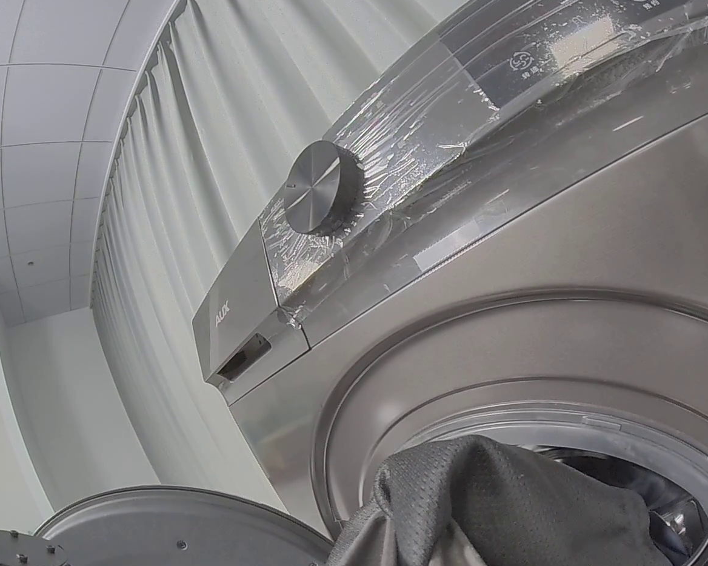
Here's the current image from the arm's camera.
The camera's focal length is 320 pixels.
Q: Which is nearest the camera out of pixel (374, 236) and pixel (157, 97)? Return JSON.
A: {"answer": "pixel (374, 236)"}
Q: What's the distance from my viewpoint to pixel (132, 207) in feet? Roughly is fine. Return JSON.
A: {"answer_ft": 6}
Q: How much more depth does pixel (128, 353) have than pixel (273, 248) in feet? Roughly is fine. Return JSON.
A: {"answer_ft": 8}
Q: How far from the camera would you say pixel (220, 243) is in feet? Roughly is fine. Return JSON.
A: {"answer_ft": 4}
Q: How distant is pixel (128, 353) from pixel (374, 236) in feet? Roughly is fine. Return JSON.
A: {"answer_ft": 11}
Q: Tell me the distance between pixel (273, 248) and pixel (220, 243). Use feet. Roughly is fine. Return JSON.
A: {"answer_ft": 4}
